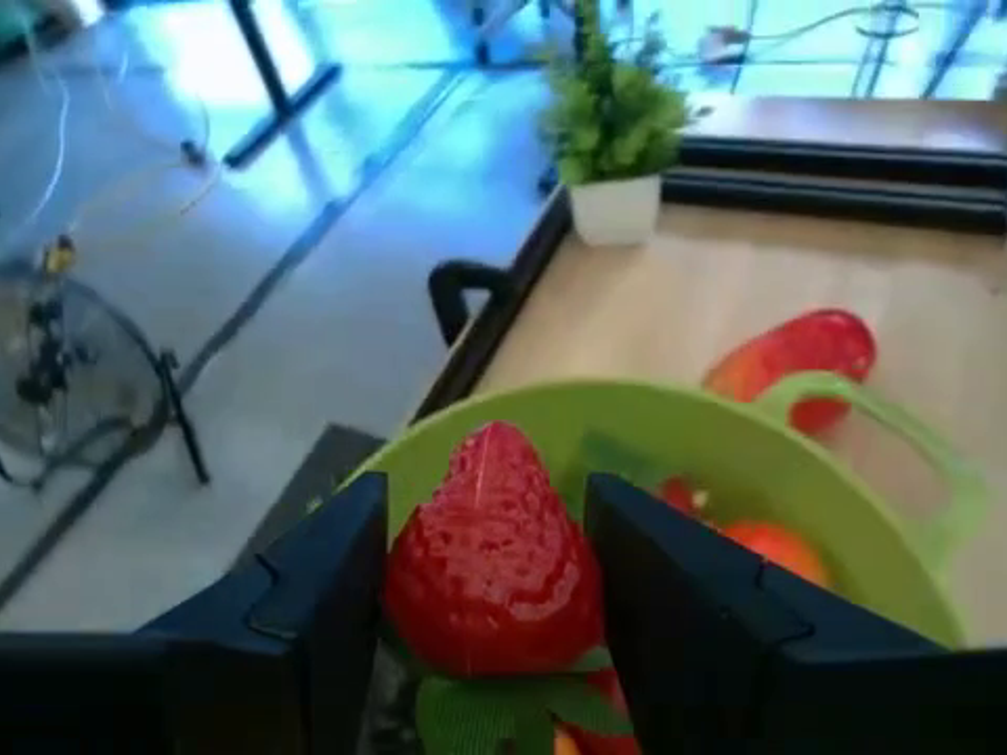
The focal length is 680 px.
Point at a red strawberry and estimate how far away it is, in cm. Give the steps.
Location: (491, 588)
Edges: (437, 493), (543, 671)
Size in pixels = sqrt((543 - 437)^2 + (671 - 493)^2) = 207 px
Actual size: about 2.6 cm
Depth = focal length * actual size / size in pixels = 680 * 2.6 / 207 = 8.5 cm
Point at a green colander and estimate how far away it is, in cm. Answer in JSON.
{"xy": [773, 479], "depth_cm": 17.3}
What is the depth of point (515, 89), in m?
2.523
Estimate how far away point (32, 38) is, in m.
4.173
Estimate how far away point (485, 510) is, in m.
0.090
